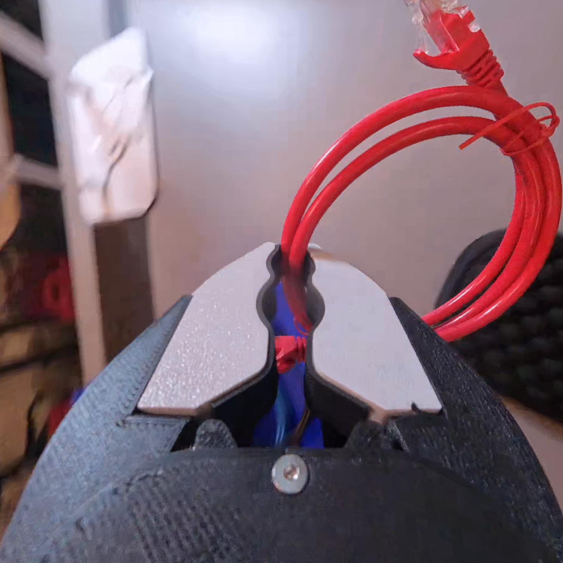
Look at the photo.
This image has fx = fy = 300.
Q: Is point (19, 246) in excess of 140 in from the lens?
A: Nope
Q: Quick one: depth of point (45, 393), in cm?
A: 227.4
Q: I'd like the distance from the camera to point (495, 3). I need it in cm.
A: 20.6
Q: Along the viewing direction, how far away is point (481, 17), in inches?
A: 8.3
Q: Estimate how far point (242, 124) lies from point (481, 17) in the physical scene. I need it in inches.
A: 8.9
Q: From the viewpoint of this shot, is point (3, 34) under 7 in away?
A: Nope
